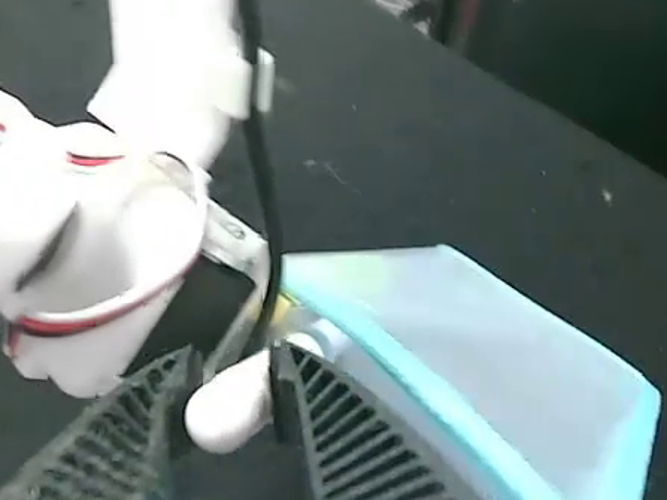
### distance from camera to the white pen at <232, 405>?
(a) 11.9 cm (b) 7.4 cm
(a) 11.9 cm

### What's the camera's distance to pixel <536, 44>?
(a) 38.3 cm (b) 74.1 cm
(b) 74.1 cm

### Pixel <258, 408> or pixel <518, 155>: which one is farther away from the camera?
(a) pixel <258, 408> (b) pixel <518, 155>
(b) pixel <518, 155>

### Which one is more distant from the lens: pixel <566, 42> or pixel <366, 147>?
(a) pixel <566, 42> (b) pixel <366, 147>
(a) pixel <566, 42>

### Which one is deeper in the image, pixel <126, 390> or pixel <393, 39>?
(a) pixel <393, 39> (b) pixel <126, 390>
(a) pixel <393, 39>

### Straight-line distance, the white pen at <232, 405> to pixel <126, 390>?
2.0 cm

